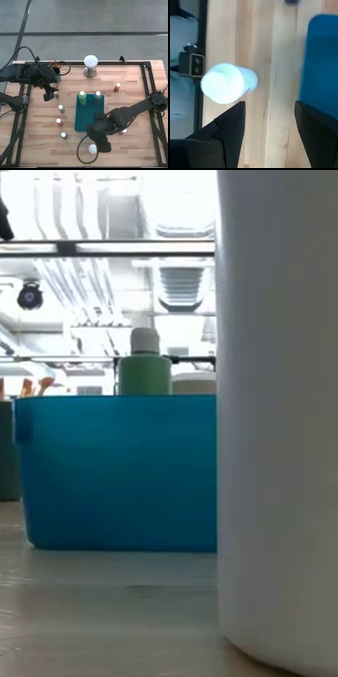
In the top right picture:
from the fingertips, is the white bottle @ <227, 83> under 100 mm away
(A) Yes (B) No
A
